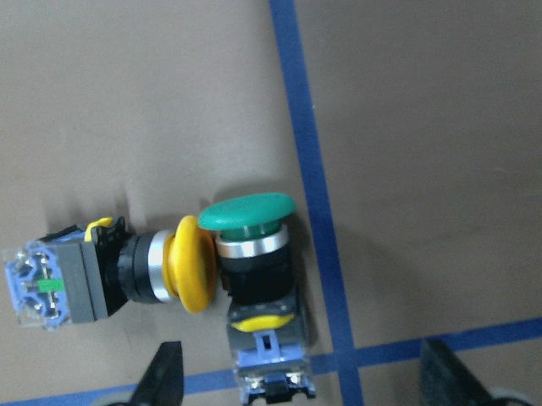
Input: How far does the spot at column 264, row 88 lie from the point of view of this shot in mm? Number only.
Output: 166
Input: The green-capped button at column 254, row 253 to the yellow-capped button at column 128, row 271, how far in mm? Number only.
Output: 50
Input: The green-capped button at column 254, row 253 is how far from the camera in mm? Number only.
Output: 148
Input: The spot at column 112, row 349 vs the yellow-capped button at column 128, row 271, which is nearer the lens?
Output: yellow-capped button at column 128, row 271
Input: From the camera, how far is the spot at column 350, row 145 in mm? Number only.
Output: 169
